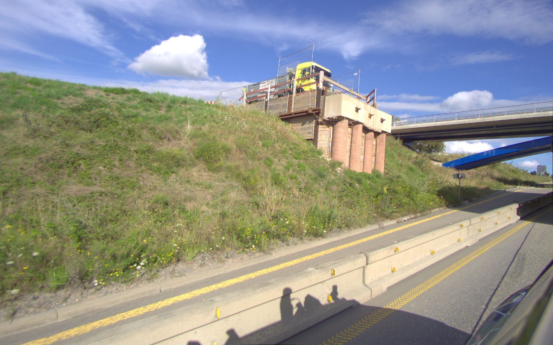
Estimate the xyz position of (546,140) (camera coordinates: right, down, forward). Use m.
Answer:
(30.25, -3.02, 31.59)

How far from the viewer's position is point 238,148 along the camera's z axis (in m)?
12.3

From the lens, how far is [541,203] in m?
11.7

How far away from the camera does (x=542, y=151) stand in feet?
119

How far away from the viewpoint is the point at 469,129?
121 ft

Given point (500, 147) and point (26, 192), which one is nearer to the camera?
point (26, 192)

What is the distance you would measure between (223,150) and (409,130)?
38.0 m

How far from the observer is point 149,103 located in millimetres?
13721

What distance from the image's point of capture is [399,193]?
33.5ft

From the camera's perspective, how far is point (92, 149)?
870 cm

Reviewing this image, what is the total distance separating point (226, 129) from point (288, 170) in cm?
355

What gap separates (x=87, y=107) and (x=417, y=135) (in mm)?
42622

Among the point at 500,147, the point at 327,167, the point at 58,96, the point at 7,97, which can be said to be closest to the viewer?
the point at 7,97

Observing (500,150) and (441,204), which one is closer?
(441,204)

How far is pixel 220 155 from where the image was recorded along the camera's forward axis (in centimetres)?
1074

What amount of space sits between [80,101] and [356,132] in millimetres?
14420

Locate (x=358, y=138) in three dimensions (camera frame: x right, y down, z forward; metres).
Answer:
(5.25, -1.82, 17.53)

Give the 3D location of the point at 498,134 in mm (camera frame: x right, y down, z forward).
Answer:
(30890, -4520, 39222)

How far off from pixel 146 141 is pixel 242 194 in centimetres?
423

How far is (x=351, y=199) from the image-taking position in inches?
349

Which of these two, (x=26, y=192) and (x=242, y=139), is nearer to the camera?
(x=26, y=192)

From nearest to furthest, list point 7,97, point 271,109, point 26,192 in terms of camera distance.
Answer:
point 26,192 < point 7,97 < point 271,109

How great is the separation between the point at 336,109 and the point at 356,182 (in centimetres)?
431
